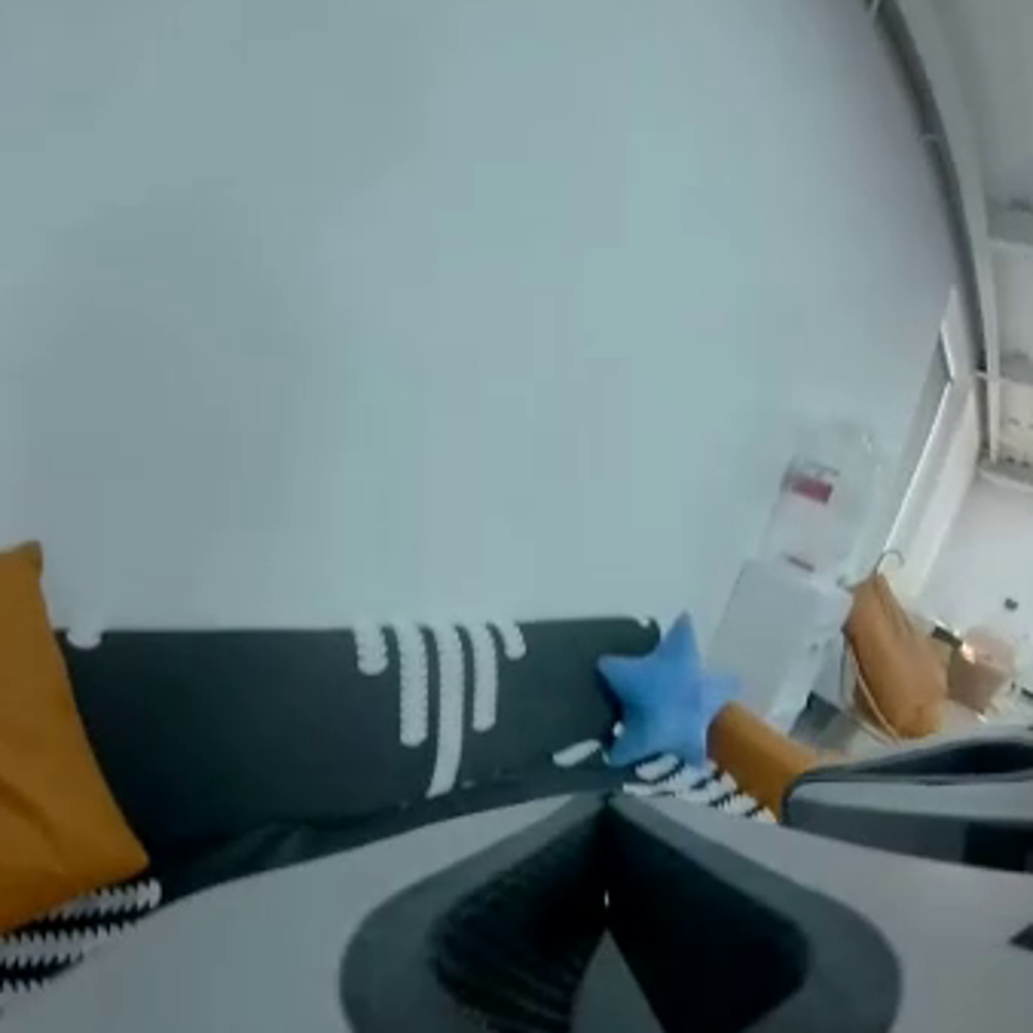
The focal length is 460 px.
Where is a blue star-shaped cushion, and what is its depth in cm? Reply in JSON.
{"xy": [667, 701], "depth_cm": 95.2}
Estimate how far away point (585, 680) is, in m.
0.944
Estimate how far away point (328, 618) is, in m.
0.624
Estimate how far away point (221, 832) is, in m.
0.500
